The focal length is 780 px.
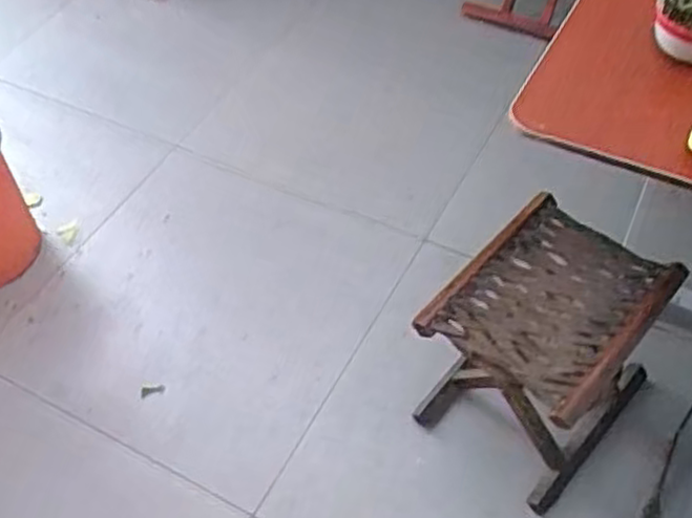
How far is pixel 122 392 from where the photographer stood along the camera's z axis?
4.243 feet

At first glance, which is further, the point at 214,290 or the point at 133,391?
the point at 214,290

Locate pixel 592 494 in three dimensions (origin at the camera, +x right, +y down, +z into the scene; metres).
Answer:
(0.360, 0.344, 1.142)

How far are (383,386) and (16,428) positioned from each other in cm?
57.2

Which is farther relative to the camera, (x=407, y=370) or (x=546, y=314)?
(x=407, y=370)

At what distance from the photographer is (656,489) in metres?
1.094

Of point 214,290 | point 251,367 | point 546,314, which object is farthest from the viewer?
point 214,290

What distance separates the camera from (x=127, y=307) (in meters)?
1.474

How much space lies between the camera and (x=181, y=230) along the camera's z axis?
5.071ft

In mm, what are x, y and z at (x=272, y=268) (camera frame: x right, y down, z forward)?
(-139, 19, 1481)

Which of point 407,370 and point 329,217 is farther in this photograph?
point 329,217

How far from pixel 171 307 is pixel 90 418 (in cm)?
27.5

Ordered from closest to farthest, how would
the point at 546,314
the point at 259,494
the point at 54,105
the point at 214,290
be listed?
the point at 546,314 < the point at 259,494 < the point at 214,290 < the point at 54,105

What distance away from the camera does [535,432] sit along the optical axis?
118.1 centimetres

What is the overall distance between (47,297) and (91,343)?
11.3 cm

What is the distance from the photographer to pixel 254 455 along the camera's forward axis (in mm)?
1227

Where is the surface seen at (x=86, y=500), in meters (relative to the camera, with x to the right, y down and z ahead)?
(-0.383, 0.357, 1.172)

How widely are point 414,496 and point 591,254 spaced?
0.444m

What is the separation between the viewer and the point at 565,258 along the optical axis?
105.8cm

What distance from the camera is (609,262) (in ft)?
3.494

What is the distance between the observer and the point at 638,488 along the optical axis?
3.679 feet

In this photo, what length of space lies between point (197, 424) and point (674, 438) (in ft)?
2.404

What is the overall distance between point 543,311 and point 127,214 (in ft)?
2.971
